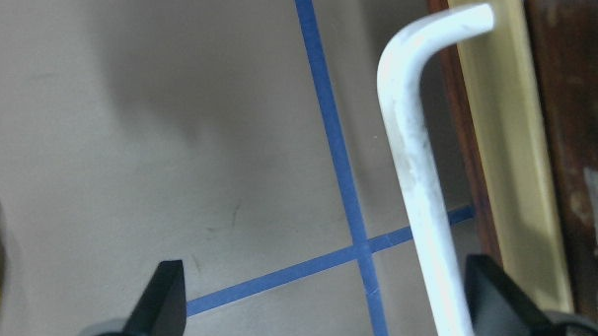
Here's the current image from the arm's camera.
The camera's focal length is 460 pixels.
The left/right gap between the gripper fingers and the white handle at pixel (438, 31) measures 0.036 meters to the right.
